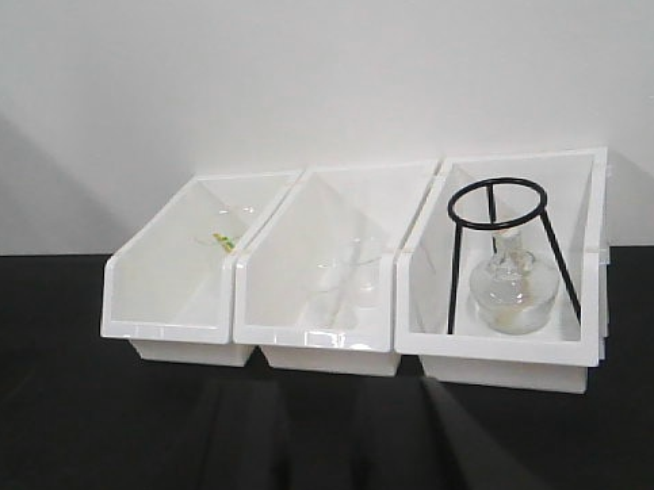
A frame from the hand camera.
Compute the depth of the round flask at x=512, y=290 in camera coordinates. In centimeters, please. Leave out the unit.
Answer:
62.0
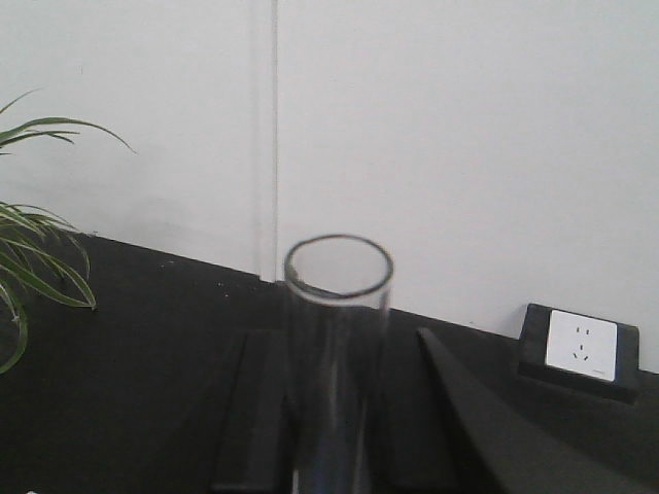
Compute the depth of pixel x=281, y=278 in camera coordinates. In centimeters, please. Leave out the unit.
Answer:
93.7
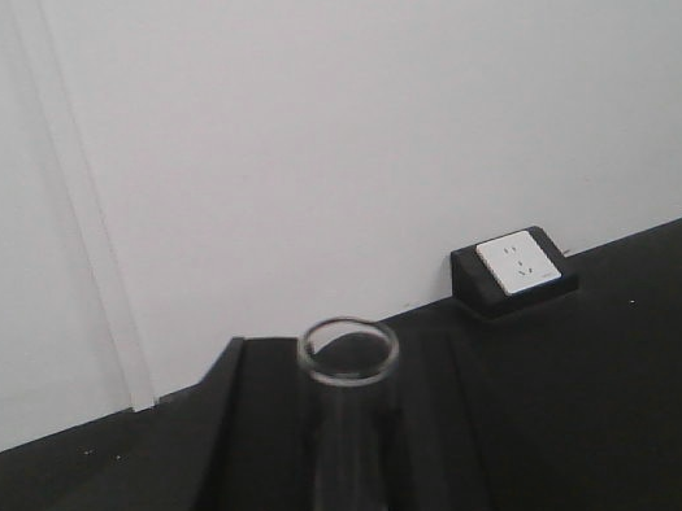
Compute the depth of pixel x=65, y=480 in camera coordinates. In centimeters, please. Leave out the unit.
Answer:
69.3
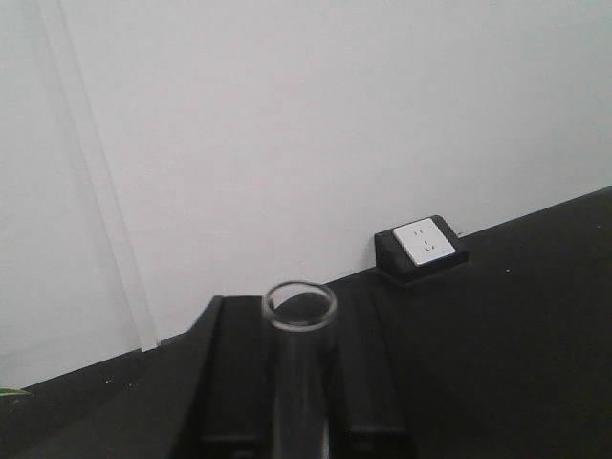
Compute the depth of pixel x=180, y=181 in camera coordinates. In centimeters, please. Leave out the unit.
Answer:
74.0
